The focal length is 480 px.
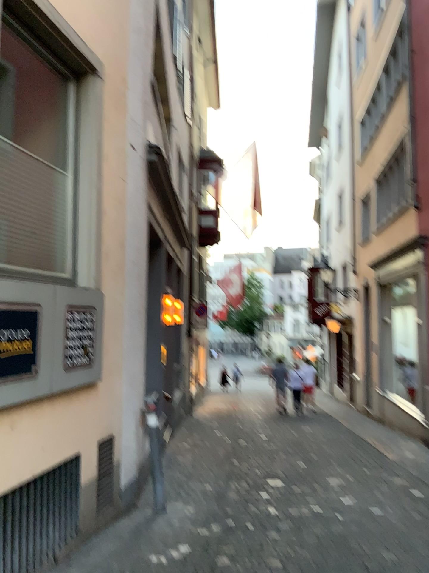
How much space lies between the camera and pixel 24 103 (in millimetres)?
3873

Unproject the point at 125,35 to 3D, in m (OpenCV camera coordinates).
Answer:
(-0.80, -2.21, 4.30)

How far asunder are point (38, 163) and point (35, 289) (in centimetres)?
94

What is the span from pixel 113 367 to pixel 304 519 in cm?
214

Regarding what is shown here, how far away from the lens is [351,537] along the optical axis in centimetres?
384

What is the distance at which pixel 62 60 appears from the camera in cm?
363

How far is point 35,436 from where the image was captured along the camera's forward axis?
115 inches

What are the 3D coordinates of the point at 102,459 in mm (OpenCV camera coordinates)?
(-894, 1438, 3838)

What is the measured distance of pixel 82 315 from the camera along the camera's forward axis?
3.41 meters

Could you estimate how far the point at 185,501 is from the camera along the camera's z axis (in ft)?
15.0

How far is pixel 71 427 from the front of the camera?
333 centimetres

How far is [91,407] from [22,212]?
5.00 ft

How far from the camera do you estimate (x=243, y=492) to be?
4.80m

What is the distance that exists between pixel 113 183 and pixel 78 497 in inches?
98.4

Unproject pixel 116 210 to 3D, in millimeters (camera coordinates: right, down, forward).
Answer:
(-853, -611, 4168)

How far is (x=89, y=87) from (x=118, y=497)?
342cm

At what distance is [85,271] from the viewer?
12.0 feet
